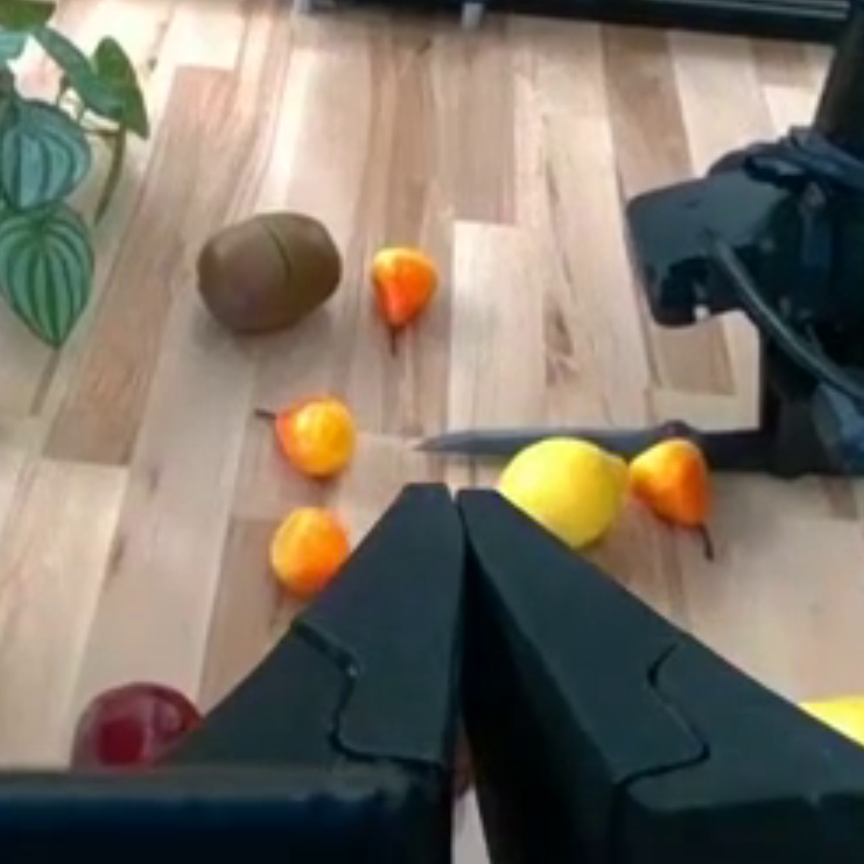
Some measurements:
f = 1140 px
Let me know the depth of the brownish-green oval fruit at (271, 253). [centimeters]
50.4 cm
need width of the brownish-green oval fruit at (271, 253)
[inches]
2.5 in
